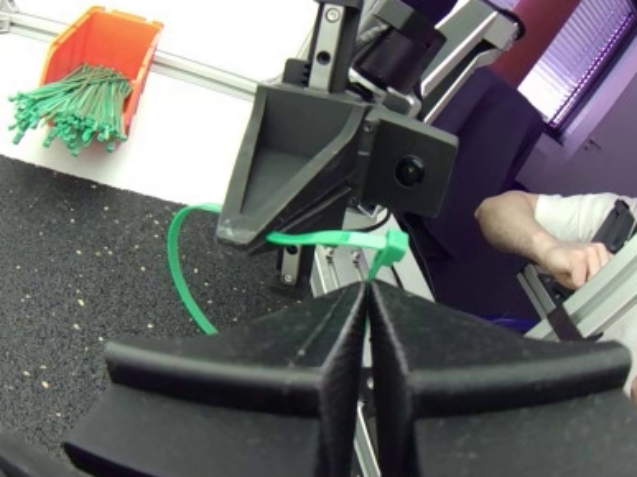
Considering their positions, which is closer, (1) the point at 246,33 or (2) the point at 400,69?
(2) the point at 400,69

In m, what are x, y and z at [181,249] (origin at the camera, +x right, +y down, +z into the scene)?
(-0.156, 0.015, 0.405)

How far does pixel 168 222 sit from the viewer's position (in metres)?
0.42

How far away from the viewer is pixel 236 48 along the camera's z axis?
2.246ft

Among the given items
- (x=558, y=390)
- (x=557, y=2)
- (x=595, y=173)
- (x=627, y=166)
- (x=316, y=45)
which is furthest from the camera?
(x=595, y=173)

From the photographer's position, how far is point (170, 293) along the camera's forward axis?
14.24 inches

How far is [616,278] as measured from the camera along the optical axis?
172 millimetres

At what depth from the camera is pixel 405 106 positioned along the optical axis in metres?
0.25

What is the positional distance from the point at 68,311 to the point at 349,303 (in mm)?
323

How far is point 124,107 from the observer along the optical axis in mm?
459

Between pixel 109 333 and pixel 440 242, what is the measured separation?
101.7 cm

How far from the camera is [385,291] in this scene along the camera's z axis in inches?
3.50

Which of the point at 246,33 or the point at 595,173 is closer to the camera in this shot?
the point at 246,33

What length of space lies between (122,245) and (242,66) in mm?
513

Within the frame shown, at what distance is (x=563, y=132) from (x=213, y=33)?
12.648 ft

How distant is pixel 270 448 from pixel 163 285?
363 mm

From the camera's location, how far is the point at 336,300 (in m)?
0.08

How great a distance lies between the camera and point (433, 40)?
230 mm

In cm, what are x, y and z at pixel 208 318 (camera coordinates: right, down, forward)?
(-11.3, 8.3, 36.5)

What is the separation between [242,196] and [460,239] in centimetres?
111.7

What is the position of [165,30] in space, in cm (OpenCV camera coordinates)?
(-32.2, -39.9, 61.8)

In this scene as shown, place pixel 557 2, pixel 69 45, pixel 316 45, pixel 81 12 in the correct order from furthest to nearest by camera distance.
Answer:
1. pixel 557 2
2. pixel 81 12
3. pixel 69 45
4. pixel 316 45

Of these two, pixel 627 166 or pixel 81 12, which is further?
pixel 627 166
